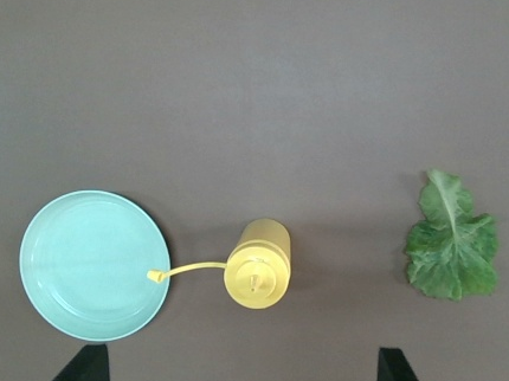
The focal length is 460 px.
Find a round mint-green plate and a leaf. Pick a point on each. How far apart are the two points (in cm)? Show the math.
Round mint-green plate: pixel (91, 244), depth: about 59.9 cm
Leaf: pixel (452, 246), depth: about 56.6 cm
Gap across the image: about 46.1 cm
Depth gap = 59.9 - 56.6 = 3.3 cm
Straight-line distance = sqrt(gap across the image^2 + depth gap^2) = sqrt(46.1^2 + 3.3^2) = 46.2 cm
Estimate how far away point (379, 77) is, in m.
0.567
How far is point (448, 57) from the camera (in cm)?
56.0
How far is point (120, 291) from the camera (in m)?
0.604
